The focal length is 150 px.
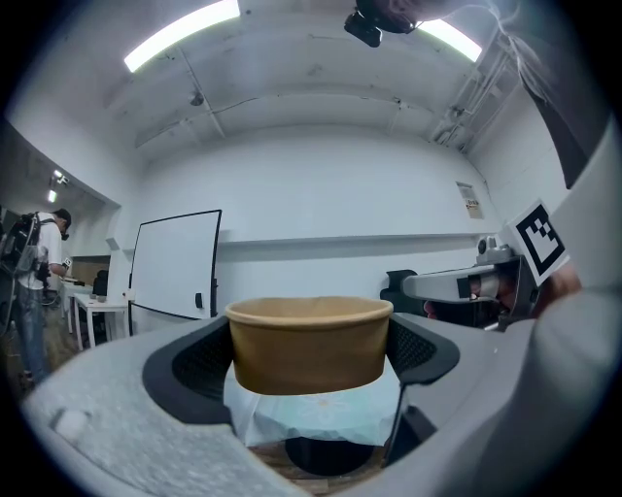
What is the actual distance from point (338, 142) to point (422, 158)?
3.893 ft

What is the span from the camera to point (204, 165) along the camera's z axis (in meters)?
1.496

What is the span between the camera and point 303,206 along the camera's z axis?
1318 mm

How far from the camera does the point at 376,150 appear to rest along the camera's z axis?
1.534m

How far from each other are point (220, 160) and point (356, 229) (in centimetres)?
181.1

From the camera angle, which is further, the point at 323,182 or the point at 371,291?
the point at 323,182

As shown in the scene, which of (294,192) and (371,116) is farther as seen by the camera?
(371,116)

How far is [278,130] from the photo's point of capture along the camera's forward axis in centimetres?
162.7

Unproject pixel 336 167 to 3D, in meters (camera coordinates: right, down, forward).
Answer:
(0.275, -0.854, 1.445)

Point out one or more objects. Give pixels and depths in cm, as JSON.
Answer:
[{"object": "container", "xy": [309, 343], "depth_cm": 5.4}]

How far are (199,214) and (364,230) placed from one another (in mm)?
1493

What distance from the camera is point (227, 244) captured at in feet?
4.192

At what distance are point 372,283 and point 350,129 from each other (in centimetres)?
197.2

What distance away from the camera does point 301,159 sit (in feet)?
4.834

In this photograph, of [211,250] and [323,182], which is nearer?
[211,250]

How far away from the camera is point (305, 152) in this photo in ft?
4.933

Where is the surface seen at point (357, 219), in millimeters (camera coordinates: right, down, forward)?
(419, -247, 1284)

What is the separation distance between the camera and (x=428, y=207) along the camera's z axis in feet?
4.385
